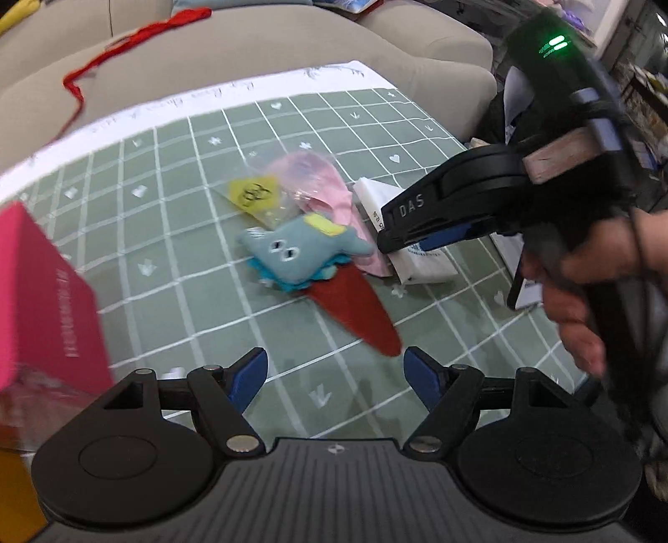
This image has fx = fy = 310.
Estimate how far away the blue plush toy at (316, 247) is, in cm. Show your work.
Real size ≈ 8.1 cm
Edge pixels: (251, 265), (358, 237)
Size in the image = √((358 − 251)² + (265 − 237)²) = 111 px
Distance = focal length × real size ÷ size in the image = 310 × 8.1 ÷ 111 = 22.6 cm
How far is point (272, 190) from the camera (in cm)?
24.4
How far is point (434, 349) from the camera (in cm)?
22.8
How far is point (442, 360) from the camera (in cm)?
22.4
